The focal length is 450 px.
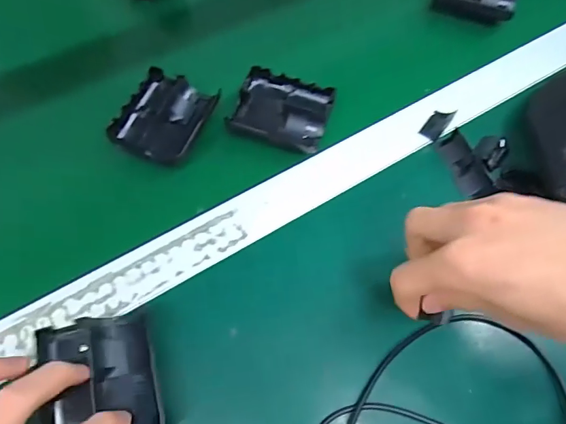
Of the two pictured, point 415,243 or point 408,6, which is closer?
point 415,243

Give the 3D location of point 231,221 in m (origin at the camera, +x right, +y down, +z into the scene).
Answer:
(-0.040, 0.007, 0.352)

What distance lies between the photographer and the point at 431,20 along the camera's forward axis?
1.729 feet

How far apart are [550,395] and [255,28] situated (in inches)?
18.86

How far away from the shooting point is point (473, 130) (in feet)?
1.308

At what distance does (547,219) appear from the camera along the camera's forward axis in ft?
0.738

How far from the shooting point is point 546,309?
0.208 meters

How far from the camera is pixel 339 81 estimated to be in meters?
0.563

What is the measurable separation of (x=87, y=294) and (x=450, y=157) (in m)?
0.304

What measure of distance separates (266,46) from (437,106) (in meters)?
0.247

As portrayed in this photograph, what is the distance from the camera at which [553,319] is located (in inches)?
8.13

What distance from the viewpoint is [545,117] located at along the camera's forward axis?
368 millimetres

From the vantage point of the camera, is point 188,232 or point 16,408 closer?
point 16,408

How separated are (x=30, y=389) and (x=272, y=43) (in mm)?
463

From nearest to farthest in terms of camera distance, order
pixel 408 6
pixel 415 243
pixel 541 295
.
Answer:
pixel 541 295 → pixel 415 243 → pixel 408 6

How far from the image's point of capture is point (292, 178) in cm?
37.3

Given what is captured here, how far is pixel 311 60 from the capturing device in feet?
1.851

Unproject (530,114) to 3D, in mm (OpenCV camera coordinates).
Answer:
(207, -82, 379)

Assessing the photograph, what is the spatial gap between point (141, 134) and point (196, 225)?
0.308 ft

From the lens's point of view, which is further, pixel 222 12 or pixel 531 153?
pixel 222 12

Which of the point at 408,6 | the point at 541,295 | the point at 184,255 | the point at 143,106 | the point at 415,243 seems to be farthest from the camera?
the point at 408,6

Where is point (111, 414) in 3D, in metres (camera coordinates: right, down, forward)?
(-0.095, 0.112, 0.251)

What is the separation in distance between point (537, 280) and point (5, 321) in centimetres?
32.7
